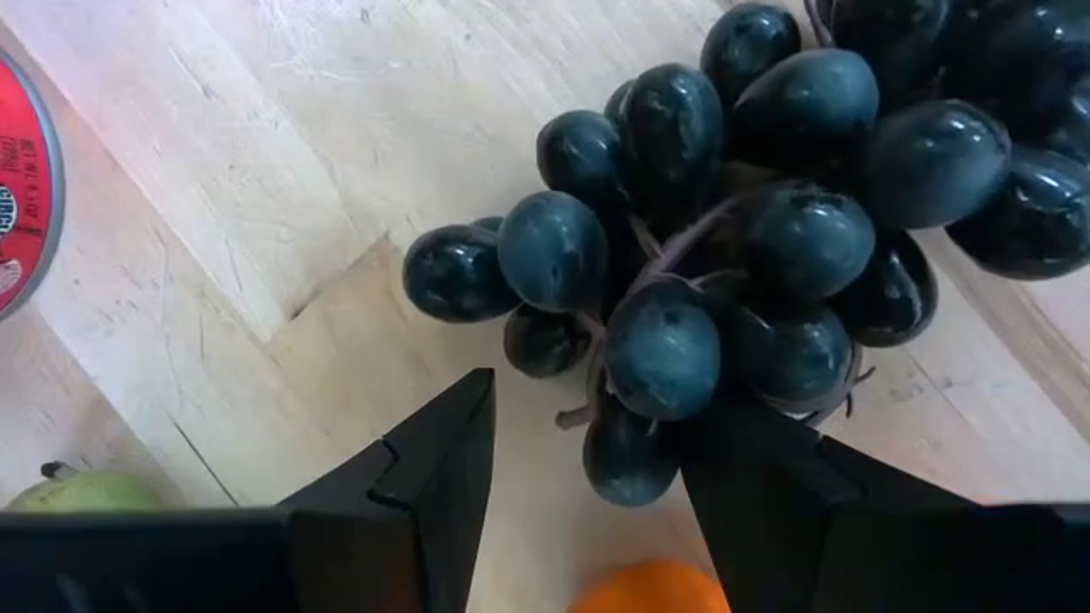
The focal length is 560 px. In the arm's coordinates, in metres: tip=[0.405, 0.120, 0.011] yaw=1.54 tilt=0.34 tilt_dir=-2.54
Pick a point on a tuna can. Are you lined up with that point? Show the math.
Tuna can: pixel (31, 171)
Spot straight below the gripper: (596, 397)
Gap right in the picture ≈ -0.141 m
Gap up in the picture ≈ 0.049 m
Picture right, in the arm's axes = (cos(yaw), sin(yaw)) = (cos(1.54), sin(1.54)) = (0.031, 1.000)
Picture up, in the arm's axes = (-sin(yaw), cos(yaw)) = (-1.000, 0.031)
Move = gap right * picture right + gap up * picture up = -0.141 * (0.031, 1.000) + 0.049 * (-1.000, 0.031) = (-0.053, -0.139) m
Target = tip + move = (0.405, 0.120) + (-0.053, -0.139) = (0.352, -0.019) m
Distance to move = sqrt((-0.053)^2 + (-0.139)^2) = 0.149 m
Lined up (within 0.02 m)? 0.149 >= 0.02, so no
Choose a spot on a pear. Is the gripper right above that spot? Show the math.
Pear: pixel (74, 491)
Spot straight below the gripper: (596, 397)
Gap right in the picture ≈ -0.118 m
Gap up in the picture ≈ -0.027 m
Picture right, in the arm's axes = (cos(yaw), sin(yaw)) = (cos(1.54), sin(1.54)) = (0.031, 1.000)
Picture up, in the arm's axes = (-sin(yaw), cos(yaw)) = (-1.000, 0.031)
Move = gap right * picture right + gap up * picture up = -0.118 * (0.031, 1.000) + (-0.027) * (-1.000, 0.031) = (0.023, -0.119) m
Target = tip + move = (0.405, 0.120) + (0.023, -0.119) = (0.428, 0.001) m
Distance to move = sqrt(0.023^2 + (-0.119)^2) = 0.121 m
Lined up (within 0.02 m)? 0.121 >= 0.02, so no
